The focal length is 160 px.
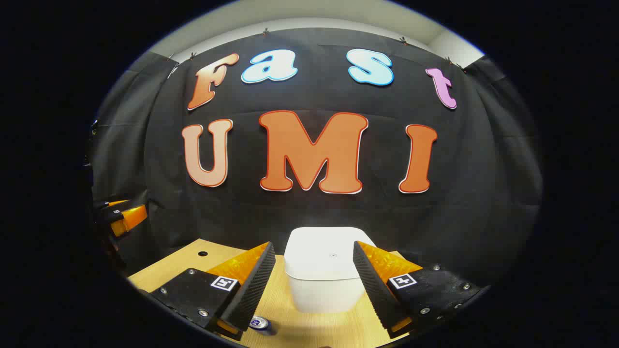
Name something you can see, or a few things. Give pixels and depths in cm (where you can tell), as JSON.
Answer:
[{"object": "pop can", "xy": [260, 323]}, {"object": "wooden desktop", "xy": [333, 324]}, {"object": "garbage bin", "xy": [325, 278], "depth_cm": 23.0}]

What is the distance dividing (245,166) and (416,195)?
26.00 inches

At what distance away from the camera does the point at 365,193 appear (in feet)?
1.703

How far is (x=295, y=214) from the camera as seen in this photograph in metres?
0.545

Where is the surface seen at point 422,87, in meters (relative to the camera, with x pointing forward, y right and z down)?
(0.429, 0.494, -0.451)

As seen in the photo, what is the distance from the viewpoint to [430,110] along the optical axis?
1.464 ft

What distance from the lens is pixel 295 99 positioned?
0.461 metres

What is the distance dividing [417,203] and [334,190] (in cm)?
36.1

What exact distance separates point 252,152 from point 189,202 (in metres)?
0.439

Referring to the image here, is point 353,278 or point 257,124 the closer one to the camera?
point 353,278

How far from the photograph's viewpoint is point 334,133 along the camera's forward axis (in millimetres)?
476

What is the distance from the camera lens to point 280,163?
0.498 meters

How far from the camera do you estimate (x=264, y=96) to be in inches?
18.16

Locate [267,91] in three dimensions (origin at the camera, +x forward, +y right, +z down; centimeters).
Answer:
(45.8, -15.5, -35.0)

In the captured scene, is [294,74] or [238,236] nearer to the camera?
[294,74]

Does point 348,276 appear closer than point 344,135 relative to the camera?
Yes

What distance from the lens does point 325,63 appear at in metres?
0.434

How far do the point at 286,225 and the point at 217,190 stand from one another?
1.034ft
